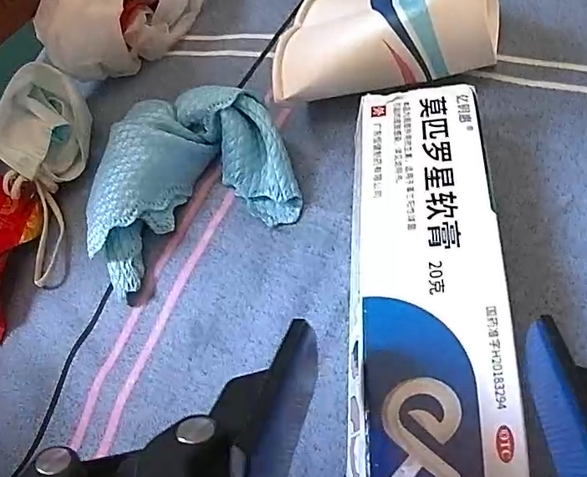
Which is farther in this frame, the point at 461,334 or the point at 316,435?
the point at 316,435

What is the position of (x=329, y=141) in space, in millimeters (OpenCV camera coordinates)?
(14, -38, 203)

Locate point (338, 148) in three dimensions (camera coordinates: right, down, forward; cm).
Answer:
(1.7, -3.5, 20.0)

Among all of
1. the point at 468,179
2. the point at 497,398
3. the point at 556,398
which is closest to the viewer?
the point at 556,398

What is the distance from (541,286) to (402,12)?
10.8cm

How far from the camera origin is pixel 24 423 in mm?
186

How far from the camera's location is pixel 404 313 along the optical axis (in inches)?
5.19

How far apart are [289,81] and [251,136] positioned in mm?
26

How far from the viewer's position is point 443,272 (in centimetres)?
13.3

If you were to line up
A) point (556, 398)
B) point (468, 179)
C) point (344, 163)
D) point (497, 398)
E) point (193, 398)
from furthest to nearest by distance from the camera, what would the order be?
point (344, 163)
point (193, 398)
point (468, 179)
point (497, 398)
point (556, 398)

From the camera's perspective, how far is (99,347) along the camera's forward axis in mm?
191

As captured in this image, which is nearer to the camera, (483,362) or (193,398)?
(483,362)

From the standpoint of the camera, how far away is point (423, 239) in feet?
0.46

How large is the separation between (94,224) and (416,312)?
0.13 metres

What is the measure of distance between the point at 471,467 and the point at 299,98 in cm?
14.5

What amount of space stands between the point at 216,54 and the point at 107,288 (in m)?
0.14

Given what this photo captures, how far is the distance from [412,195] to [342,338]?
0.05m

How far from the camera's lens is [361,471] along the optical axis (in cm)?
12.0

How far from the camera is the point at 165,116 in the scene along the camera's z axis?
20.3 centimetres

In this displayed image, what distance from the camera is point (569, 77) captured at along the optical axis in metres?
0.18

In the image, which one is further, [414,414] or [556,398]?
[414,414]

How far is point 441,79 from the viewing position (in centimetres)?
19.7

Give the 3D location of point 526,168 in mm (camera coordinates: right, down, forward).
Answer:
(80, -24, 165)
